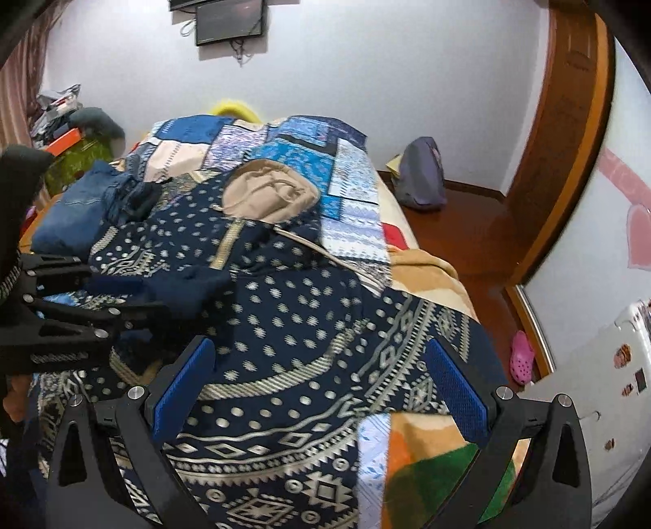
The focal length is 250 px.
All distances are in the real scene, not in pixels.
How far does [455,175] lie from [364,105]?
85.4 cm

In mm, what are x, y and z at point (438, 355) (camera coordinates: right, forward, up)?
(55, 100, -39)

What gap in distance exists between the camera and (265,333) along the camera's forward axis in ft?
0.847

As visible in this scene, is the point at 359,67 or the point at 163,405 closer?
the point at 163,405

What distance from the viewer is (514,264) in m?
1.137

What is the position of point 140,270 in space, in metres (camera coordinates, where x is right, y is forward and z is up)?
(-0.245, 0.286, -0.001)

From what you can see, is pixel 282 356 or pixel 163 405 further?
pixel 282 356

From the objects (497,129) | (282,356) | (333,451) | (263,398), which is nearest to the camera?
(333,451)

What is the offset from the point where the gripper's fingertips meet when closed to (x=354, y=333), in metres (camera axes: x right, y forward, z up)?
(0.039, 0.130, -0.032)

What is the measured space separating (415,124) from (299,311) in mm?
1542

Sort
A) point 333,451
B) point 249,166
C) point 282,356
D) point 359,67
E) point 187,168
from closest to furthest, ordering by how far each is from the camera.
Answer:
point 333,451, point 282,356, point 249,166, point 187,168, point 359,67

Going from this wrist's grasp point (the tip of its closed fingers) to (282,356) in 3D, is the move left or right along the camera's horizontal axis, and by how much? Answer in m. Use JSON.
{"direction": "left", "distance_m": 0.037}

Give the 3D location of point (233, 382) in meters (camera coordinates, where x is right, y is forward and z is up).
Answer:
(-0.077, 0.204, -0.103)

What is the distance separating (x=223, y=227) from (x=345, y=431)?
291 mm

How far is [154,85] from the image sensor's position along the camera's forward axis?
3.233 feet

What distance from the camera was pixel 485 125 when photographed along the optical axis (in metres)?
1.236

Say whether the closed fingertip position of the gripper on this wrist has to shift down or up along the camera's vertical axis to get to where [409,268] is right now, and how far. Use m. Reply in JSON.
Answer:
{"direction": "up", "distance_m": 0.038}

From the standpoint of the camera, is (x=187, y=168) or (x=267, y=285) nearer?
(x=267, y=285)

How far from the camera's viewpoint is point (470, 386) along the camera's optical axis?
0.236 feet

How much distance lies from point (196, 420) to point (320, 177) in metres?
0.540

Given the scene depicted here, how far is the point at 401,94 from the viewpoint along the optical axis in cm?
116.5

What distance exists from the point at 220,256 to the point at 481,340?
37.3cm

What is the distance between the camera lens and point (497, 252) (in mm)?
1201

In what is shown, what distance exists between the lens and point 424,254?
0.396 metres

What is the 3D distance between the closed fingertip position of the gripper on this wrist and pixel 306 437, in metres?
0.117

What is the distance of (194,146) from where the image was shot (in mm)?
596

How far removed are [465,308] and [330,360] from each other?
225 millimetres
